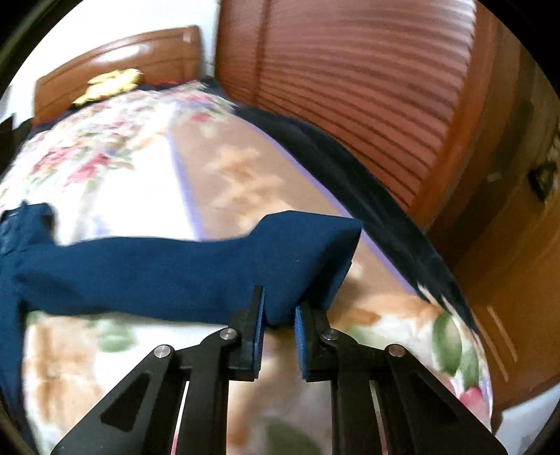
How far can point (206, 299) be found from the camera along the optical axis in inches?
6.02

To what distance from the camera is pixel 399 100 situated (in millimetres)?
241

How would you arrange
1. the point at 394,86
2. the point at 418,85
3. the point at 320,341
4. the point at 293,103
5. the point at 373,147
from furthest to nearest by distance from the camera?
the point at 293,103 > the point at 373,147 > the point at 394,86 > the point at 418,85 > the point at 320,341

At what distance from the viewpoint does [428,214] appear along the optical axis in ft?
0.857

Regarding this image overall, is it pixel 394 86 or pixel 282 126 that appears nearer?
pixel 394 86

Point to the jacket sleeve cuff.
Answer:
[315, 252]

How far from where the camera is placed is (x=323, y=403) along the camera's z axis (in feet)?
0.387

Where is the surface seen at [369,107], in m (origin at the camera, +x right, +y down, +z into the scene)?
(0.159, -0.225, 0.298)

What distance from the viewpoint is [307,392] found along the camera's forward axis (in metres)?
0.124

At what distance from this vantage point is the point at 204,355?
2.56 inches

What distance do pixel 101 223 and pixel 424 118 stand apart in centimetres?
48.4

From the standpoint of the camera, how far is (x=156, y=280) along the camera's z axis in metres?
0.156

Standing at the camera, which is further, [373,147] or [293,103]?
[293,103]

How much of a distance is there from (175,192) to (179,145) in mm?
137

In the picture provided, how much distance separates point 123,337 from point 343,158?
35.7cm

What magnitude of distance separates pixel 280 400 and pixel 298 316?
81 millimetres

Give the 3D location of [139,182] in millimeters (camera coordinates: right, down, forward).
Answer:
(-224, -91, 293)

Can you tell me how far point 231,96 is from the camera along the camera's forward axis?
85.3 centimetres
